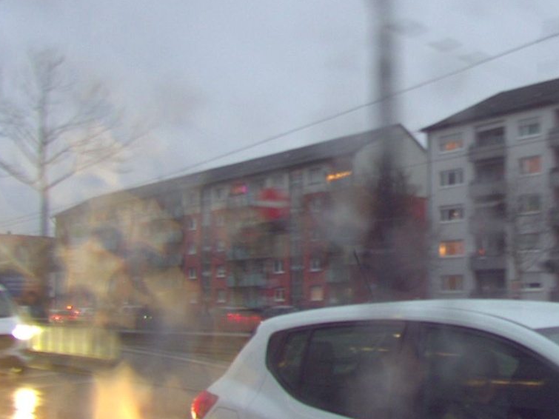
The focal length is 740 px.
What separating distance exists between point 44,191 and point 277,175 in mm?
50977

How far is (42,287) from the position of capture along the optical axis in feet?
74.7

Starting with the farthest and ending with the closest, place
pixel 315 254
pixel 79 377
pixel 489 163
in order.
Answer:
pixel 489 163 → pixel 79 377 → pixel 315 254

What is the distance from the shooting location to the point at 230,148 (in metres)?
13.3

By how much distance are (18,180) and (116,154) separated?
266 cm

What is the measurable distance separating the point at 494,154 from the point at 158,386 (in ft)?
137

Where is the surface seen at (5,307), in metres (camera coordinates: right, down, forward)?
(-5.67, 2.09, 17.10)

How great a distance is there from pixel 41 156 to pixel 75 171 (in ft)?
3.14

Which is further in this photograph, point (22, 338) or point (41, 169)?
point (41, 169)

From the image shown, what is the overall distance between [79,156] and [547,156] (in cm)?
3520

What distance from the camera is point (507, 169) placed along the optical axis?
5139 cm

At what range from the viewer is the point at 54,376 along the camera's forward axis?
1712 cm

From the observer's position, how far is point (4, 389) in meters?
16.8

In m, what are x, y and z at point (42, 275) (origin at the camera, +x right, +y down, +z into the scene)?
(-7.21, 2.10, 25.05)

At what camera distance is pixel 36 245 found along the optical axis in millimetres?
22896

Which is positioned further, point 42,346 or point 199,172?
point 42,346

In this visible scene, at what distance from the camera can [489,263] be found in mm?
51235

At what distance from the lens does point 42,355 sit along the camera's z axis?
20.7 m

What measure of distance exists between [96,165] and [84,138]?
0.82m

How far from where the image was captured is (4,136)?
72.7 feet

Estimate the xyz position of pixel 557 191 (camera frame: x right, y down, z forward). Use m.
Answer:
(18.93, -1.42, 48.43)

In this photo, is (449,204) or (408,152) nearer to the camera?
(449,204)

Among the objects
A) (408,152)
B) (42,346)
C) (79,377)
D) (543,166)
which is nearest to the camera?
(79,377)
